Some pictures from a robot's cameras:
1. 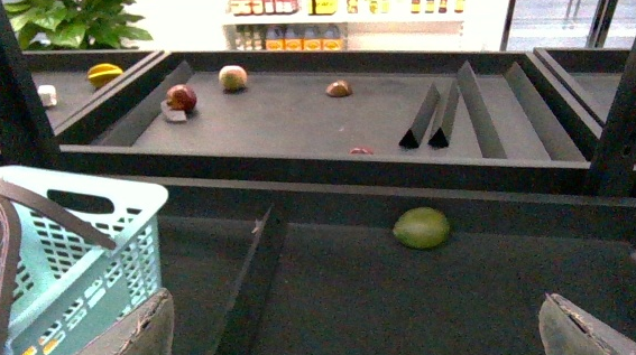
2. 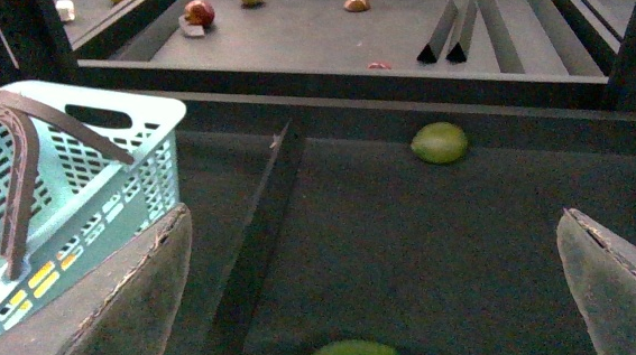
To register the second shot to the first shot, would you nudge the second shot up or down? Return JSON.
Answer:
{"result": "down"}
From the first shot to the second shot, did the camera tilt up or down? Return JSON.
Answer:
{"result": "down"}
